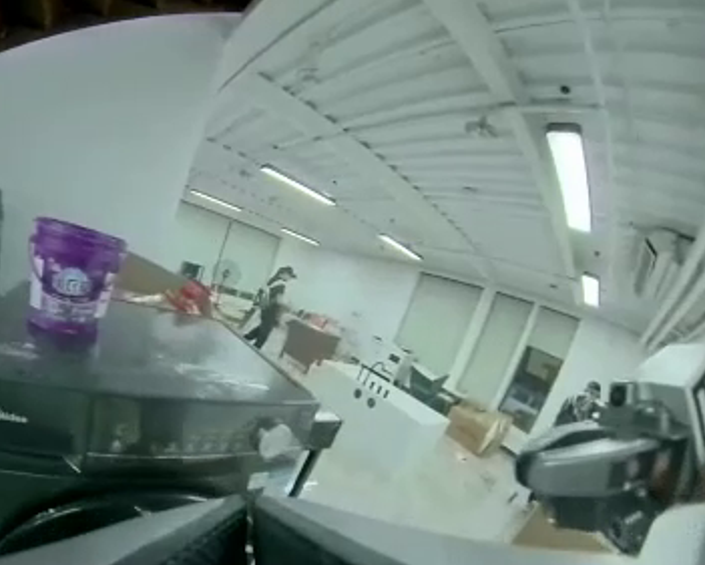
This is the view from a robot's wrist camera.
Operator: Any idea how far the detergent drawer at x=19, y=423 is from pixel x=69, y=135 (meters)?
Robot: Roughly 1.680 m
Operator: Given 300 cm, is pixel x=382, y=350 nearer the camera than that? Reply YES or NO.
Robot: NO
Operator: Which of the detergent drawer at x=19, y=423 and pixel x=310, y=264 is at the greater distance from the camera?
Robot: Pixel x=310, y=264
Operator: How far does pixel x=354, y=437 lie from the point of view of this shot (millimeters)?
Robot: Roughly 3066 mm
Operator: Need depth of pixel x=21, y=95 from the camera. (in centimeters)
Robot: Roughly 84.7 cm
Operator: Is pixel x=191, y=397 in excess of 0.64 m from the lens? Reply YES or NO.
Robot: NO
